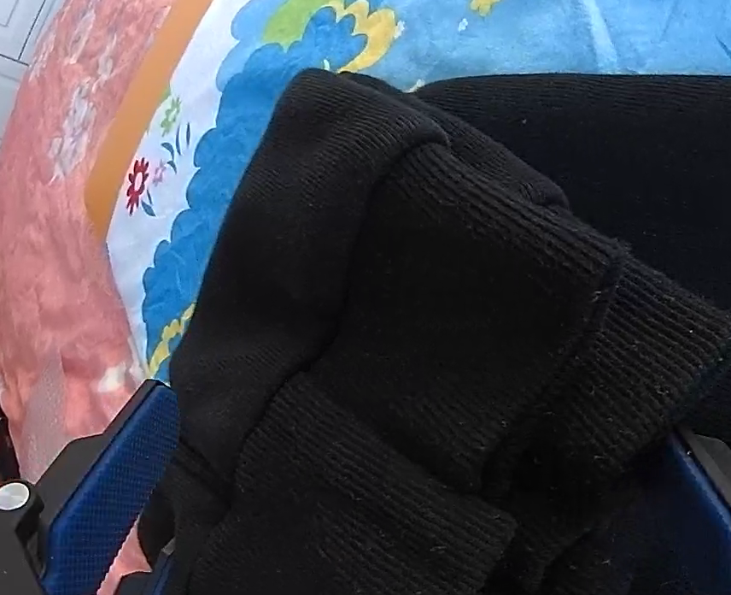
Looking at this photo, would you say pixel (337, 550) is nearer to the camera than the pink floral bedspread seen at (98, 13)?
Yes
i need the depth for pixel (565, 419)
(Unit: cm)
Around 8.5 cm
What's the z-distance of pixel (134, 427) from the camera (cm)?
Around 9.4 cm
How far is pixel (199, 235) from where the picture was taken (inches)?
Around 12.3 in
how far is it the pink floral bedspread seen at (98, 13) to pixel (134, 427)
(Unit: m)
Around 0.938 m
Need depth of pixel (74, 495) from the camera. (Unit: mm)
Around 74 mm
